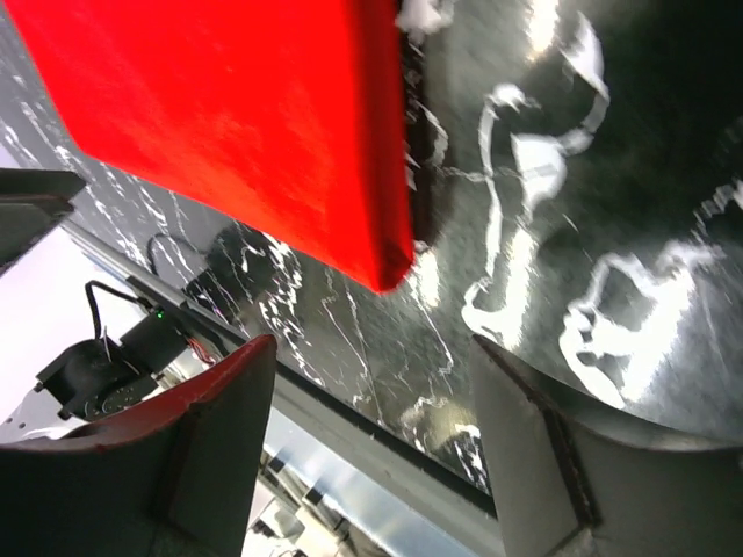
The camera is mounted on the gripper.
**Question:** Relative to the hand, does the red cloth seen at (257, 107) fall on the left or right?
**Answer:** left

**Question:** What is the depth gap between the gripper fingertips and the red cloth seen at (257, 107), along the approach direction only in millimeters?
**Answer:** 59

